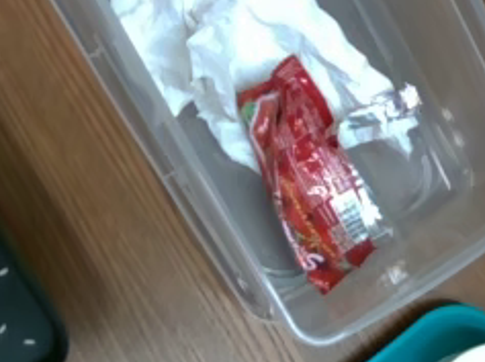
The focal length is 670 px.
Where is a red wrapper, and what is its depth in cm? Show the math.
Location: (324, 203)
Edges: (264, 82), (353, 267)
Size in pixels = √((353 - 264)² + (267 - 82)²) = 205 px
True size ≈ 12.5 cm
Distance from the camera = focal length · true size / size in pixels = 670 · 12.5 / 205 = 40.9 cm
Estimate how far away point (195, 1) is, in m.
0.37
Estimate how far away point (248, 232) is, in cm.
42.6
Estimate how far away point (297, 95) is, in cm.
38.9
